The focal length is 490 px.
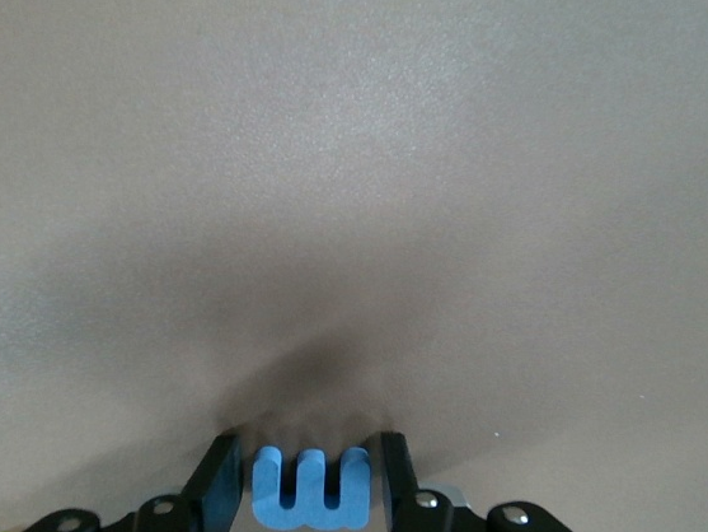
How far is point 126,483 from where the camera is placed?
0.489 ft

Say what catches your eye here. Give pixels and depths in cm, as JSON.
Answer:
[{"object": "blue letter", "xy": [310, 489], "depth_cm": 15.0}]

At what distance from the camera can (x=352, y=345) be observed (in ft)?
0.49

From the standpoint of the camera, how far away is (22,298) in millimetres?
139

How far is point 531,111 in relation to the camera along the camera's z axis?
0.14 meters

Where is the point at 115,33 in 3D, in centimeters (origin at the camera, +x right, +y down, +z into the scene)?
(-6.5, -6.3, 13.2)

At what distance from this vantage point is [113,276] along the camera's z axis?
140mm

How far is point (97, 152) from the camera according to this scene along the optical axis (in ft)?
0.45

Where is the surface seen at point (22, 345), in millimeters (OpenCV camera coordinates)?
(-98, 23, 141)

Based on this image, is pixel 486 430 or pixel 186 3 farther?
pixel 486 430

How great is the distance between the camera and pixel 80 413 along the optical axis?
14.5cm

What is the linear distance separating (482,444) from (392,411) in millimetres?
32

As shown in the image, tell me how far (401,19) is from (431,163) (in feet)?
0.13

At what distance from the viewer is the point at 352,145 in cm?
14.2

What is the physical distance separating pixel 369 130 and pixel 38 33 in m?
0.09

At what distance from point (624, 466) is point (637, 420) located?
0.02 m

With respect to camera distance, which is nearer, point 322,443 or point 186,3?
point 186,3
